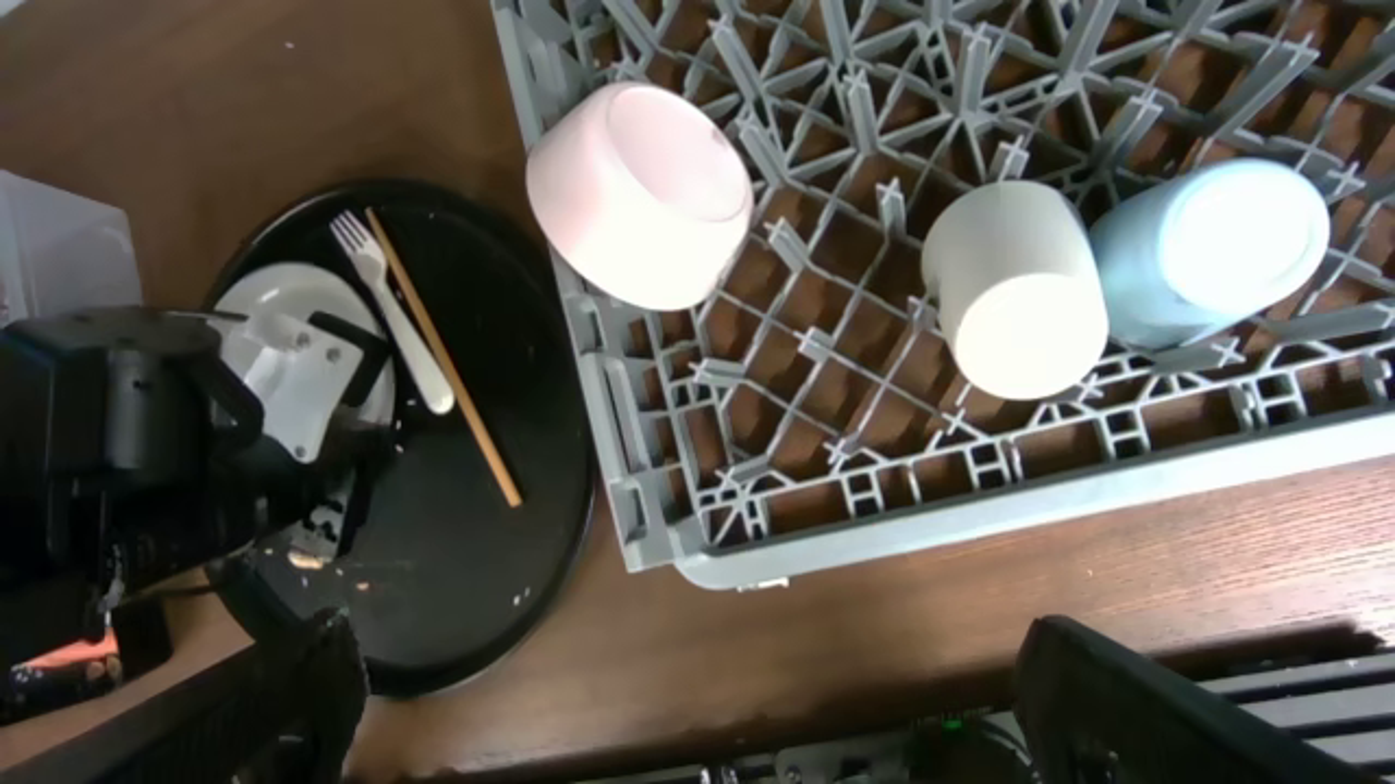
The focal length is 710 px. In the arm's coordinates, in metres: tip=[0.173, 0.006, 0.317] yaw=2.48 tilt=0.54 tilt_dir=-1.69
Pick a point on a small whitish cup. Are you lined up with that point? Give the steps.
Small whitish cup: pixel (1012, 284)
Going straight down, the gripper lands at: (858, 471)
Gap right in the picture ~ 0.065 m
Gap up in the picture ~ 0.082 m
Picture right, in the arm's axes = (cos(yaw), sin(yaw)) = (cos(2.48), sin(2.48)) = (-0.789, 0.614)
Picture up, in the arm's axes = (-sin(yaw), cos(yaw)) = (-0.614, -0.789)
Move = gap right * picture right + gap up * picture up = 0.065 * (-0.789, 0.614) + 0.082 * (-0.614, -0.789) = (-0.102, -0.025) m
Goal = tip + move = (0.173, 0.006) + (-0.102, -0.025) = (0.071, -0.019) m
Distance to move = sqrt((-0.102)**2 + (-0.025)**2) = 0.105 m
Lined up (within 0.02 m)? 0.105 >= 0.02, so no
